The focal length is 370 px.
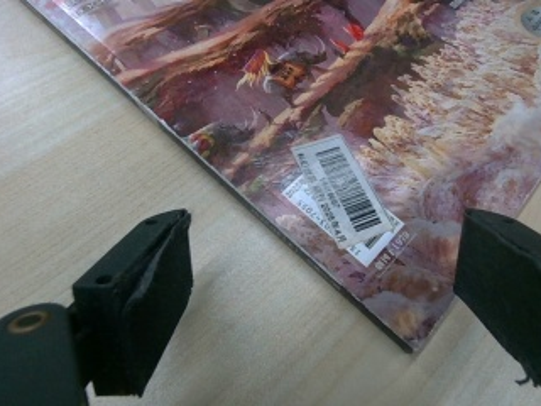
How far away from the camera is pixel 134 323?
0.065m

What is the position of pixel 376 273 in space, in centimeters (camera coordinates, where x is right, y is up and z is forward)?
(3.2, -2.1, 10.7)

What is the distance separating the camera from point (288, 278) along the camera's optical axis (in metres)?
0.113

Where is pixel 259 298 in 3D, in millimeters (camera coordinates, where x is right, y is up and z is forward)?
(-3, -29, 111)

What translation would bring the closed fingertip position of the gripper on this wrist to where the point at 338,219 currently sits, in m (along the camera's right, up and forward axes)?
(0.004, 0.002, 0.003)

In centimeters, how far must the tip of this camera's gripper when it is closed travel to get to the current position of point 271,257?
2.0

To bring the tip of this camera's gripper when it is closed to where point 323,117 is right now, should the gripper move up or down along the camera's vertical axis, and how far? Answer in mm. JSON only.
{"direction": "up", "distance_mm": 39}

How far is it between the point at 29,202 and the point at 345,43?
13.3 cm

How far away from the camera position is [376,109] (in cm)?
13.7

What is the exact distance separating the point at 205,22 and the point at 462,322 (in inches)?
5.96

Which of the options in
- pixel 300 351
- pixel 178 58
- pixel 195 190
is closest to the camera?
pixel 300 351

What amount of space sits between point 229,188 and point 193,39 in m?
0.071

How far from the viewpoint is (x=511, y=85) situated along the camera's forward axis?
143 mm

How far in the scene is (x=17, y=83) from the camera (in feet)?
0.495

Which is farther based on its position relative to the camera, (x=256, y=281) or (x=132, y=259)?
(x=256, y=281)

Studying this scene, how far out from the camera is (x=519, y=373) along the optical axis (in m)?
0.100

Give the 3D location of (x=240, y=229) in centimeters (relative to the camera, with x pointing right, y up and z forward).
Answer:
(-0.9, -0.9, 12.1)

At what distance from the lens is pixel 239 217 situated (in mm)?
123

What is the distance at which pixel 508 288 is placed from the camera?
7.0 centimetres

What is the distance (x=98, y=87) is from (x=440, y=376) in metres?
0.158

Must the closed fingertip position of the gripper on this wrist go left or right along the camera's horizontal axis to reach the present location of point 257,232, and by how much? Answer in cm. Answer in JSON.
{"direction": "left", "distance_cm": 2.2}

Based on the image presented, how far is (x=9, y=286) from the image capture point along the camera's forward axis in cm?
11.4

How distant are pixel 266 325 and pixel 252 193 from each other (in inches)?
1.62

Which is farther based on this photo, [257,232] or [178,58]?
[178,58]

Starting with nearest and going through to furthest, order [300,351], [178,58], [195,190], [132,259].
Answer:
[132,259] → [300,351] → [195,190] → [178,58]

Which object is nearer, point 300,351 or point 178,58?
point 300,351

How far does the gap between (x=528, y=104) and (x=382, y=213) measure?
3.24 inches
